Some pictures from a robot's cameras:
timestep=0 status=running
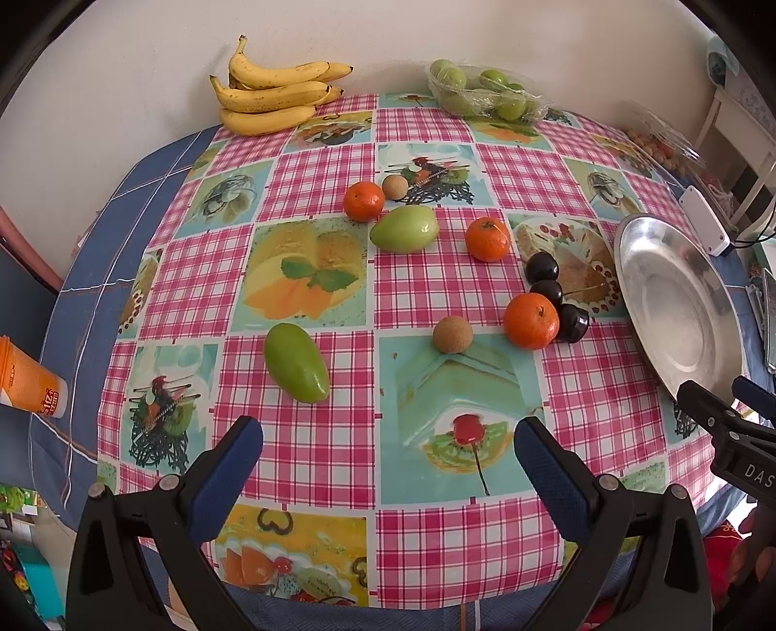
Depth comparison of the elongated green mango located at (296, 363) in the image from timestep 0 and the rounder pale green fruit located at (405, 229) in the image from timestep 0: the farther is the rounder pale green fruit.
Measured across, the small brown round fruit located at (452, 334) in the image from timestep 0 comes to 2.7 cm.
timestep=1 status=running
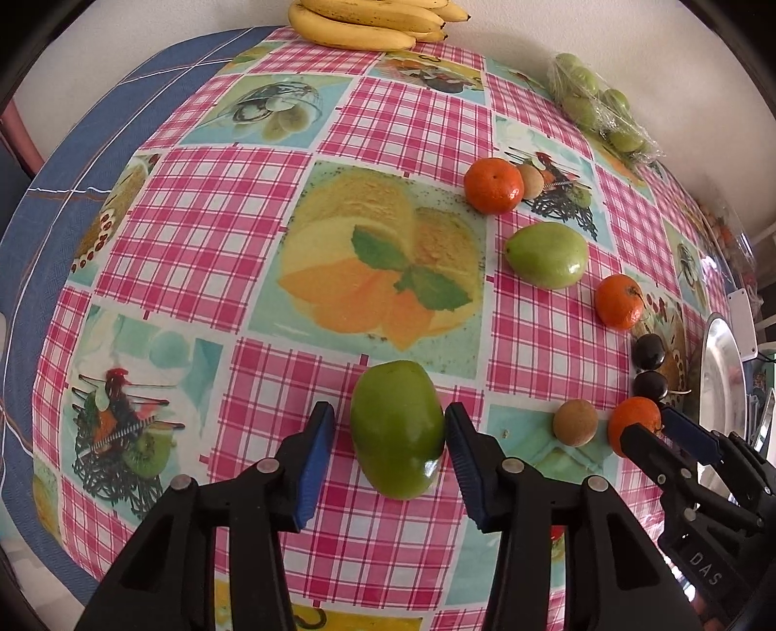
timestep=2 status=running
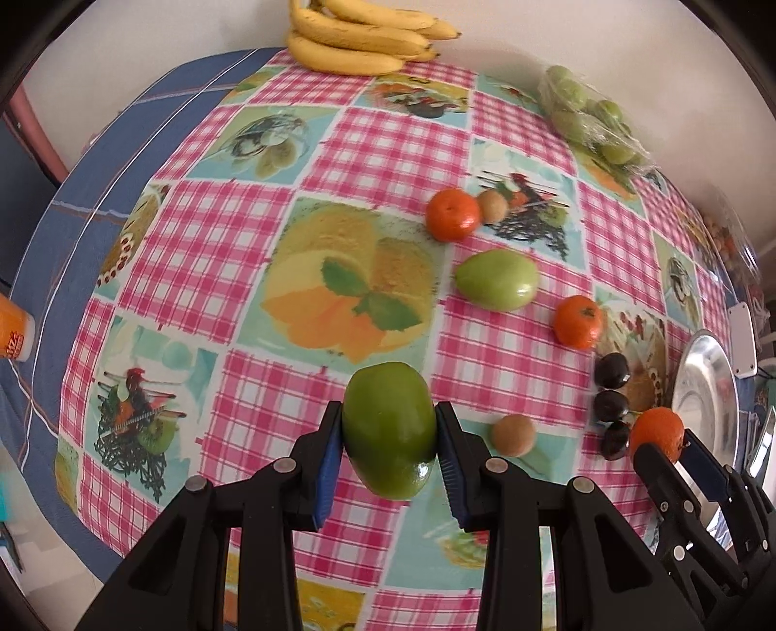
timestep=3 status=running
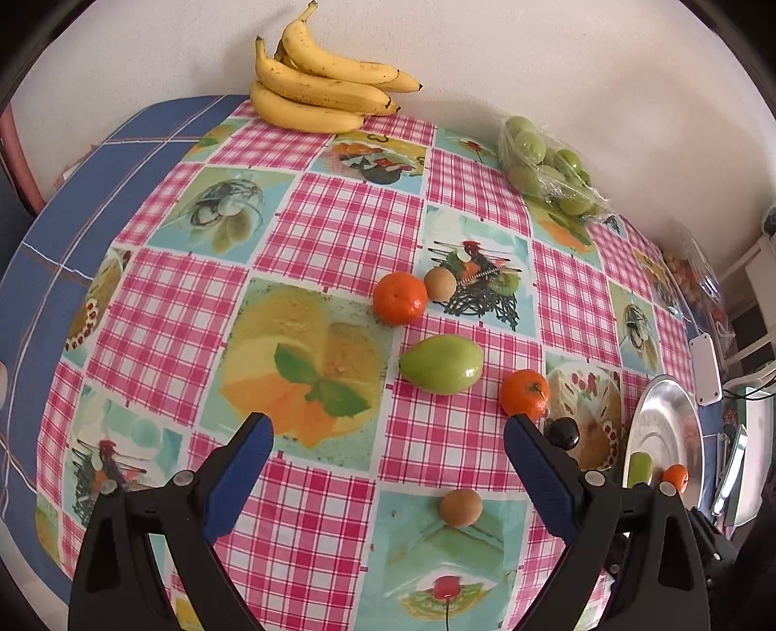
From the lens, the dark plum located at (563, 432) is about 18.8 cm away.
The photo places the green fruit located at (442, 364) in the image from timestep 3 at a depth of 17.5 cm.
